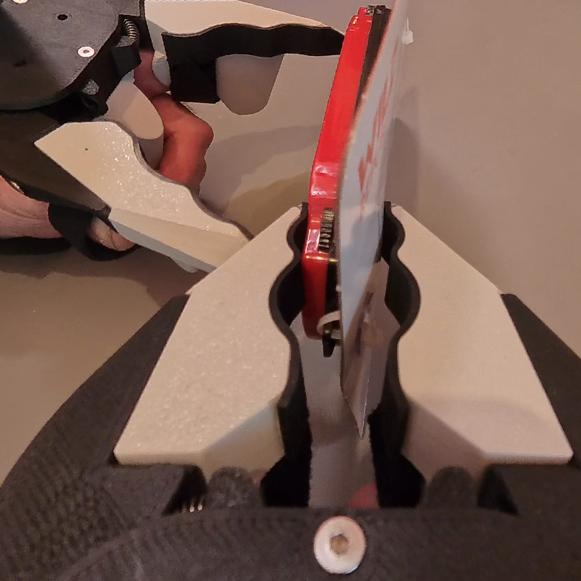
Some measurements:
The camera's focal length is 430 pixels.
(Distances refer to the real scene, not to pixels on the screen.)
(1) What distance is there between the point at [152, 534] and the point at [73, 53]? Reply in plain English.
Solution: 18.2cm or so.
(2) What distance is there between the point at [368, 74] and the point at [193, 345]? Reply in plain English.
Solution: 11.7cm or so.
(3) What distance is there between the point at [439, 36] and the point at [405, 500]? Reply in plain English.
Solution: 29.7cm or so.
